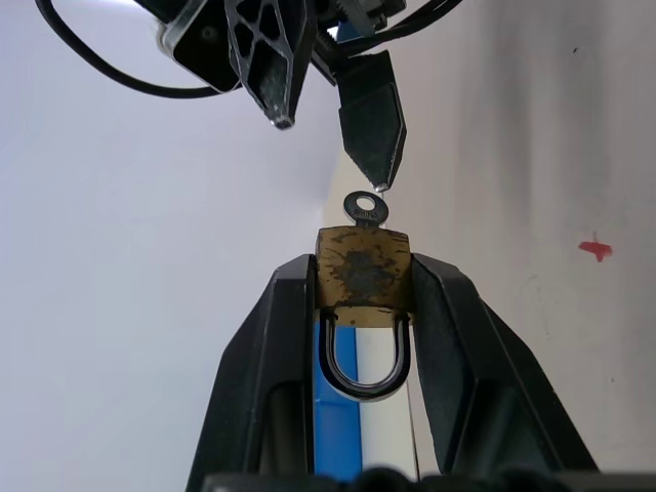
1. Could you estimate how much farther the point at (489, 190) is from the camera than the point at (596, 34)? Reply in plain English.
Estimated 0.067 metres.
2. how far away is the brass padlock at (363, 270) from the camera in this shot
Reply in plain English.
Its depth is about 0.093 metres.
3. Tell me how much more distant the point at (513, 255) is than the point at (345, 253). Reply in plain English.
by 0.094 metres
